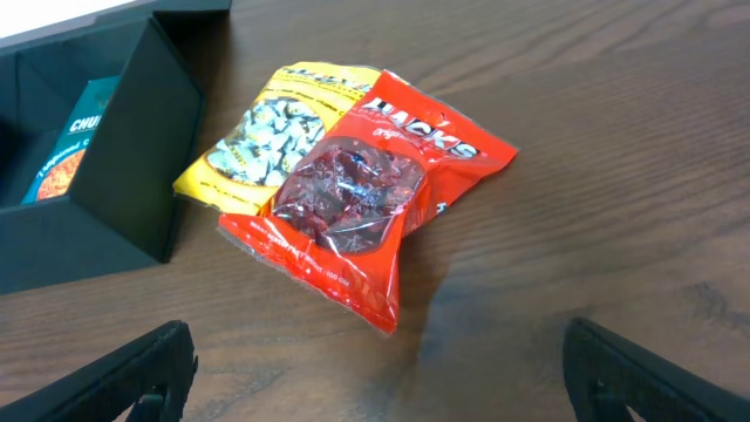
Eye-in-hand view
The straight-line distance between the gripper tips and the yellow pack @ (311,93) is 23.1 cm.
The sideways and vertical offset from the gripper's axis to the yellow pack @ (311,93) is 4.7 cm to the left and 3.2 cm up.
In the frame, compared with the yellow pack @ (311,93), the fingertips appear lower.
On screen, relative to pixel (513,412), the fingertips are higher.
